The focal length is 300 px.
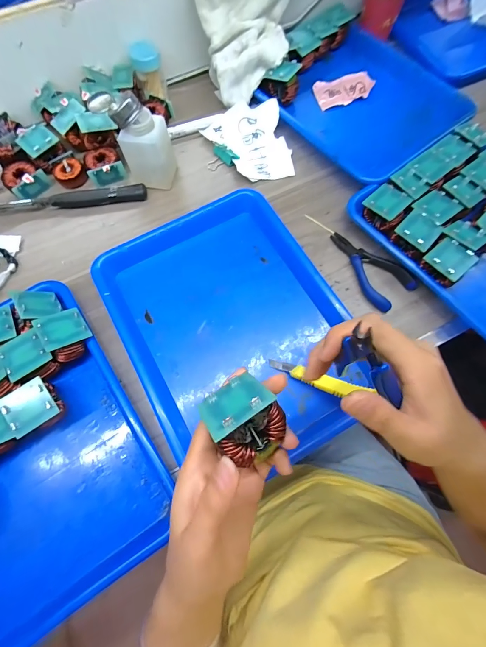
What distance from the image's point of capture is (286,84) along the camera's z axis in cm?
48.2

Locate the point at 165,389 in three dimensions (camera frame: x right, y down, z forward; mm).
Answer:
(-90, 77, 347)

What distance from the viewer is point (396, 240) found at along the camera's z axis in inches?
15.33

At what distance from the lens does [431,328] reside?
1.286 feet

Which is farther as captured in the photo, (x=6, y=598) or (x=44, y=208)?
(x=44, y=208)

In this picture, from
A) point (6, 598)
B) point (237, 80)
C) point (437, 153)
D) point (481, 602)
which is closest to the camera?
point (481, 602)

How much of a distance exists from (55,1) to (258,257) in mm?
434

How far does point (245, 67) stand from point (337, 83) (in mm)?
178

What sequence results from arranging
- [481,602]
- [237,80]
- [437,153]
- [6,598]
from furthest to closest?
1. [237,80]
2. [437,153]
3. [6,598]
4. [481,602]

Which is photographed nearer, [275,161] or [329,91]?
[275,161]

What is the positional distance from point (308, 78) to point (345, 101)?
9.3 cm

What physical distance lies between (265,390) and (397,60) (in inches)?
26.51

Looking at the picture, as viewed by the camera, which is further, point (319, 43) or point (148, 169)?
point (319, 43)

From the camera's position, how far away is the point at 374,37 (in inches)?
21.43

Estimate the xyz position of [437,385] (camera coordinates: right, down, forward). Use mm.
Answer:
(107, 34, 163)

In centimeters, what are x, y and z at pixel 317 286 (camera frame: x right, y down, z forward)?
(9.4, -4.6, 37.4)

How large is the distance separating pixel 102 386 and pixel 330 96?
0.59 m

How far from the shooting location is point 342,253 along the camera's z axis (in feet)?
1.35

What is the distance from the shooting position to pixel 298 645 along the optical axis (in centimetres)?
18.4

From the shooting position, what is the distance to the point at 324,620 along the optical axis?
7.59 inches

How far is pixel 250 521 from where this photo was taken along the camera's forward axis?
205 millimetres

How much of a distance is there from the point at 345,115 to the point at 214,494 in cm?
59.9

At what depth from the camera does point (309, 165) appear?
0.47 metres
